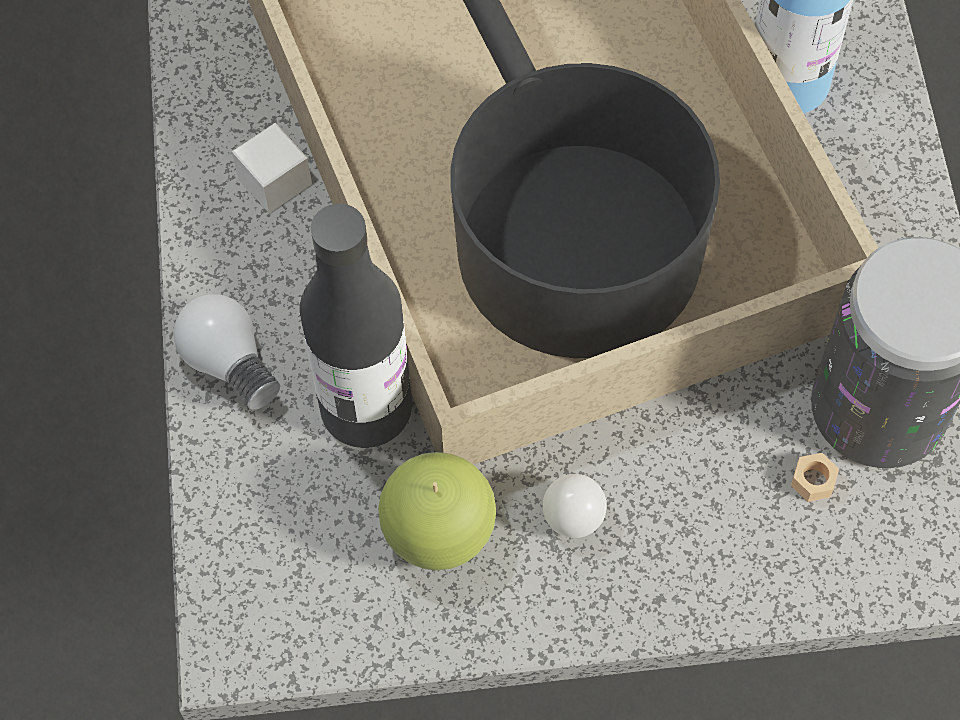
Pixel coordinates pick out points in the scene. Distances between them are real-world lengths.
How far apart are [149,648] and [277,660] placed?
72.2 cm

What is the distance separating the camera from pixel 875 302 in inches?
43.92

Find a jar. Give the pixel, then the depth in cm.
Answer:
[893, 356], 110.6 cm

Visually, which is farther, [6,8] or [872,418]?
[6,8]

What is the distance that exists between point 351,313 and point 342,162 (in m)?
0.184

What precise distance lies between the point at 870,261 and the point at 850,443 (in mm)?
140

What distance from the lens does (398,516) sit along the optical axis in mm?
1164

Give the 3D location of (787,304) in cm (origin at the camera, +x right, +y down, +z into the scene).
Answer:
(19.2, -3.5, 120.9)

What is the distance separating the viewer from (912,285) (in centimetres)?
112.0

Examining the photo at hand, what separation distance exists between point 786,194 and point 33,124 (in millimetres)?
1088

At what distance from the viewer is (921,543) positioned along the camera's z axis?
1.213m

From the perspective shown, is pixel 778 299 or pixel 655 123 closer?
pixel 778 299

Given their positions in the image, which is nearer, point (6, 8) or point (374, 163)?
point (374, 163)

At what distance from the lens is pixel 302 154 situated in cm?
130.3

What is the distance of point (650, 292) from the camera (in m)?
1.205

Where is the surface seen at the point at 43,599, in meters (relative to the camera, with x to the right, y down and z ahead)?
(-0.427, 0.235, 1.897)

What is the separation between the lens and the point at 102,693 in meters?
1.854

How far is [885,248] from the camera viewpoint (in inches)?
44.53

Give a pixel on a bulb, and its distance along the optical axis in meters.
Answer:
(224, 347), 1.232 meters
